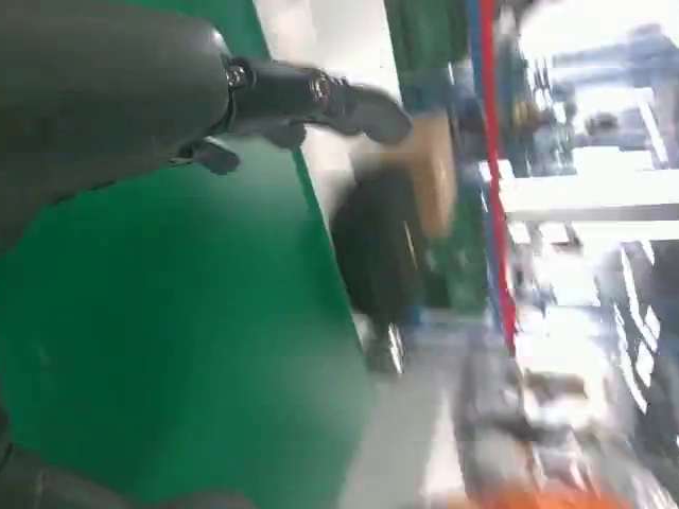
the spot at (388, 311) depth	79 centimeters
sensor-to-spot at (441, 33) distance	195 centimeters
camera-to-spot at (57, 451) distance	32 centimeters
